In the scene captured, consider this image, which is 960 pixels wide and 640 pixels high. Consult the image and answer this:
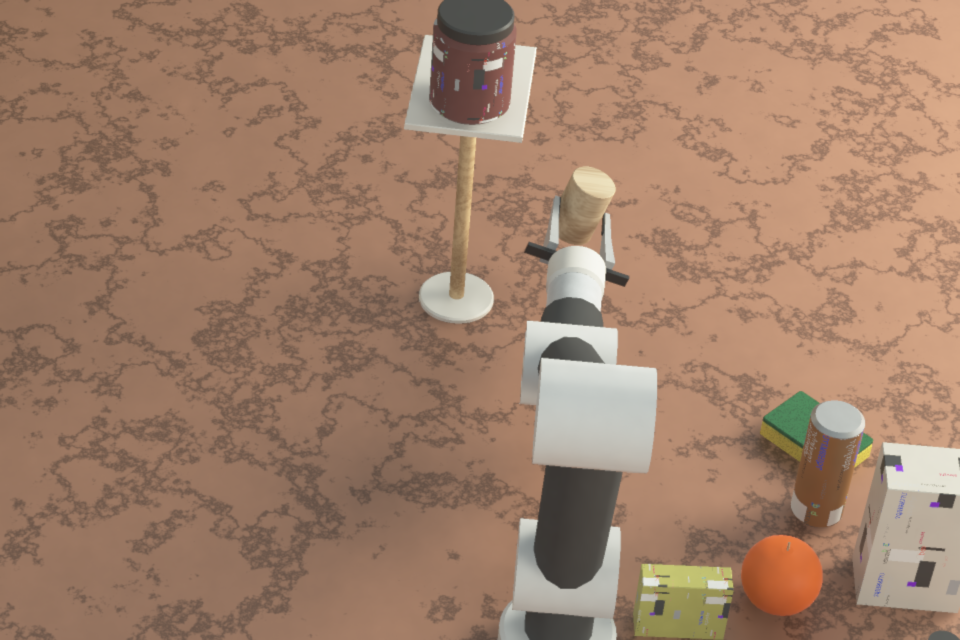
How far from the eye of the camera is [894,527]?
6.686ft

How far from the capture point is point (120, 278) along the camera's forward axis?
94.65 inches

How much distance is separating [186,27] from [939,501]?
1.233 meters

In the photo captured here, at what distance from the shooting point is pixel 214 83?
8.826ft

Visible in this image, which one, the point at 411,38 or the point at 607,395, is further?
the point at 411,38

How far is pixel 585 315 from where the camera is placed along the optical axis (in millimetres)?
2193

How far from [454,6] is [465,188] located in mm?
241

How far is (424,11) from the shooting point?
284.0cm

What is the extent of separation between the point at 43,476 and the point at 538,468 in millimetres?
499

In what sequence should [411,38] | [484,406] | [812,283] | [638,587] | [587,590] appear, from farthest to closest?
[411,38], [812,283], [484,406], [638,587], [587,590]

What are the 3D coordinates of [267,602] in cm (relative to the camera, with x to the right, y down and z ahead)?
(-20.2, 26.9, 206.7)

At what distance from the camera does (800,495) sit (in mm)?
2168

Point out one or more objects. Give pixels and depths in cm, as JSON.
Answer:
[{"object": "jar", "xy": [472, 60], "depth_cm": 210.9}]

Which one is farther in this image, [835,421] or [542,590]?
[835,421]

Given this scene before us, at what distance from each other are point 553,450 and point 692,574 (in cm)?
40.2

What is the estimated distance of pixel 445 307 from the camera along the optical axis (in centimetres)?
239.0

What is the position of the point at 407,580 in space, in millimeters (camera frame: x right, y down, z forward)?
(-70, 251, 2099)

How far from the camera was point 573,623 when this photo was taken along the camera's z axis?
1.971 metres
